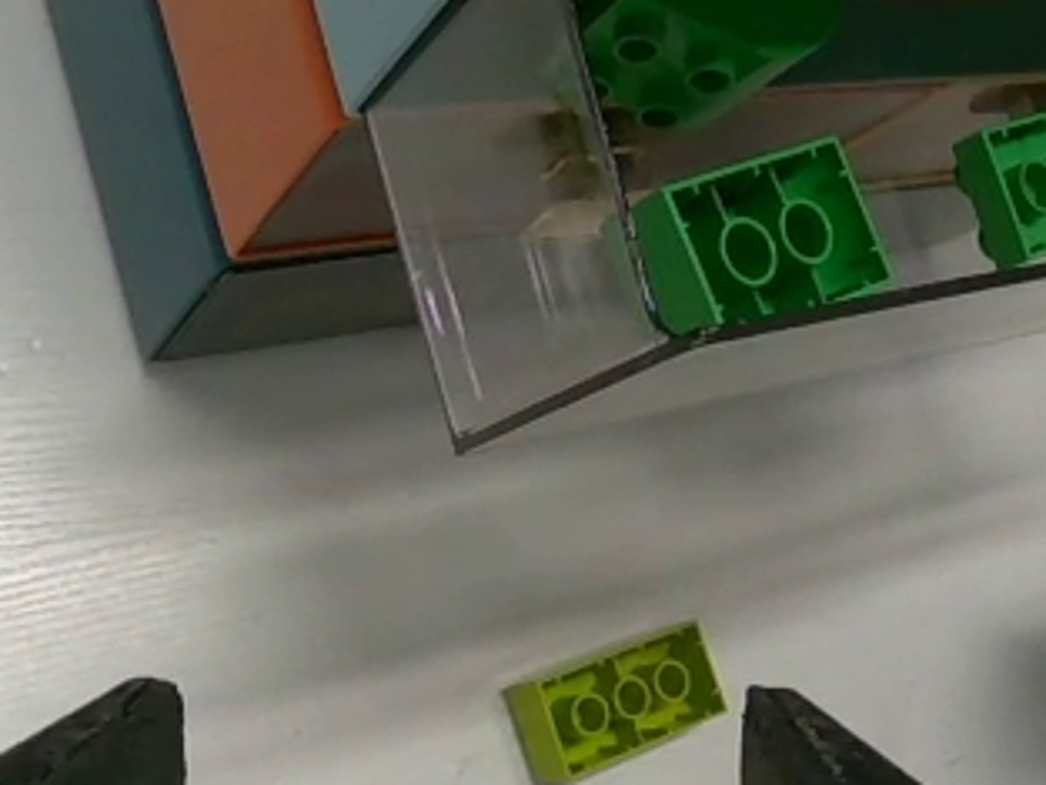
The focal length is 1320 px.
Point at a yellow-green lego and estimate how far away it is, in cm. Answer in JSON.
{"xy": [616, 703], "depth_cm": 40.4}
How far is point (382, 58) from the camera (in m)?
0.220
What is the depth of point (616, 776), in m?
0.423
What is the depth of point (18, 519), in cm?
35.2
